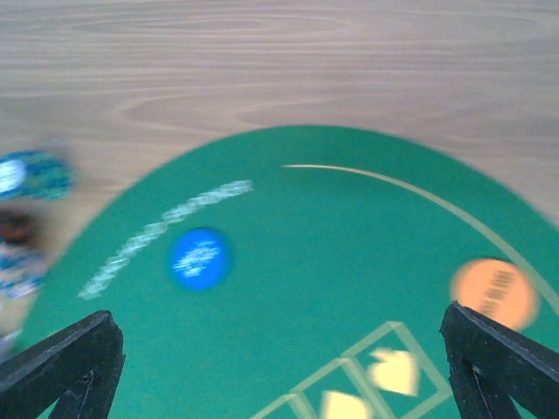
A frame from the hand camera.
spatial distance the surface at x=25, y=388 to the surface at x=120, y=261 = 9.6 inches
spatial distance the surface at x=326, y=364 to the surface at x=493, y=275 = 5.2 inches
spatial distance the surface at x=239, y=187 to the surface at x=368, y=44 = 6.5 inches
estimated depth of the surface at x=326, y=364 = 9.6 inches
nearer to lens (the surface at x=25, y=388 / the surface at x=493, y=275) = the surface at x=25, y=388
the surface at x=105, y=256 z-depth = 11.4 inches
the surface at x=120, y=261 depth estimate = 11.3 inches
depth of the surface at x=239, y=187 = 11.2 inches
